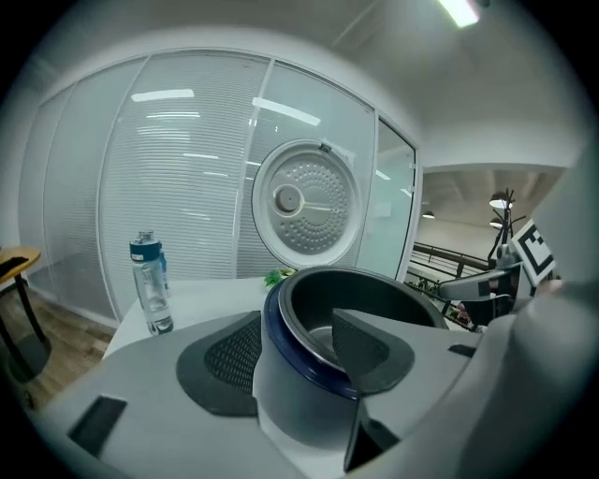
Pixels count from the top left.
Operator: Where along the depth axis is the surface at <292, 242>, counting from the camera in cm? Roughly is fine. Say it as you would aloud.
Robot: twenty-eight centimetres
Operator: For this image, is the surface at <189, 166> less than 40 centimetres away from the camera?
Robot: no
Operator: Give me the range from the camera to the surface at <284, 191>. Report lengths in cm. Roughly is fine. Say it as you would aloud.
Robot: twenty-five centimetres
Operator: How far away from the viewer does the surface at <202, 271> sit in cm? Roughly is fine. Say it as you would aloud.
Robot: eighty-four centimetres
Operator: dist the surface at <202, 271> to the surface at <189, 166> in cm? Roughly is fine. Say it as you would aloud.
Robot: sixty-eight centimetres
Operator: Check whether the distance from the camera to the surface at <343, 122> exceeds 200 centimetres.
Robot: no
